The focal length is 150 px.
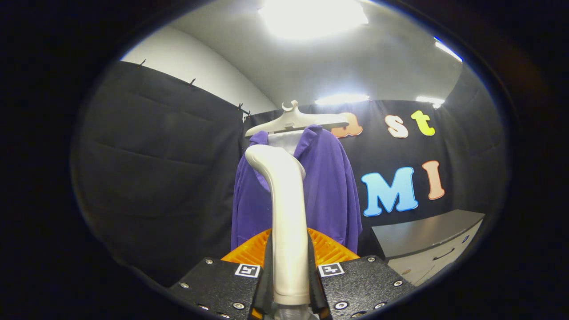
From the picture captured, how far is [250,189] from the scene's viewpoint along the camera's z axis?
1.355ft

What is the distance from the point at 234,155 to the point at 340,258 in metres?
1.185

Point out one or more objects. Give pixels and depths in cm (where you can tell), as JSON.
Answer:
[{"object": "upright white garment steamer", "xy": [286, 213], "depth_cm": 11.5}, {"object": "drawer", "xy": [432, 259]}, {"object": "purple shirt", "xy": [329, 191], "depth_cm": 34.8}, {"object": "pale plastic hanger", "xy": [297, 122]}]

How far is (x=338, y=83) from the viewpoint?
7.766 ft

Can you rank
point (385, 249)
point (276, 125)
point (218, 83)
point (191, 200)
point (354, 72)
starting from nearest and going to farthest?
point (385, 249), point (276, 125), point (191, 200), point (218, 83), point (354, 72)

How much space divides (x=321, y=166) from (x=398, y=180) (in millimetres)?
688

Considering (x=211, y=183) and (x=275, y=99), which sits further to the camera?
(x=275, y=99)

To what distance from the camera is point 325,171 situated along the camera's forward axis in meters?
0.366

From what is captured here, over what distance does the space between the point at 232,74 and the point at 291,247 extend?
2.805 metres

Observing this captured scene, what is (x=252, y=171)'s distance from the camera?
42.0 centimetres

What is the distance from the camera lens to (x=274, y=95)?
3002 millimetres

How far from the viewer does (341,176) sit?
13.87 inches

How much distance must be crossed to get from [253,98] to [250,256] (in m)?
2.959

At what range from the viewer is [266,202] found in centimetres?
38.5

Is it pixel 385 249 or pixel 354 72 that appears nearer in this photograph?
pixel 385 249

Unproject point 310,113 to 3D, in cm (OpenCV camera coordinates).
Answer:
(18.6, -51.0, 116.2)

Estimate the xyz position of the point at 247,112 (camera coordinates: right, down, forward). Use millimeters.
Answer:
(-452, -671, 1452)

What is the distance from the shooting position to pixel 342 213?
32.2cm
